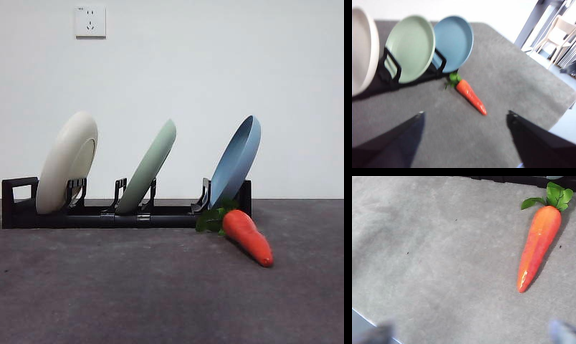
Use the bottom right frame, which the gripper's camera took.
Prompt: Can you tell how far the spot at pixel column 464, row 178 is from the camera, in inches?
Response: 21.8 in

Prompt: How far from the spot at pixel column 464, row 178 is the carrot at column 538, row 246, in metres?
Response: 0.265 m

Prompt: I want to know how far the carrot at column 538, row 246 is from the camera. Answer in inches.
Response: 14.6 in

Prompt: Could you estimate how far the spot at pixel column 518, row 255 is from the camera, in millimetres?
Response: 404 mm

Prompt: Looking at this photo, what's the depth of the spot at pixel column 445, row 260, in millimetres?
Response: 461 mm

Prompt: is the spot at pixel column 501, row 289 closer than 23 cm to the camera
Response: no

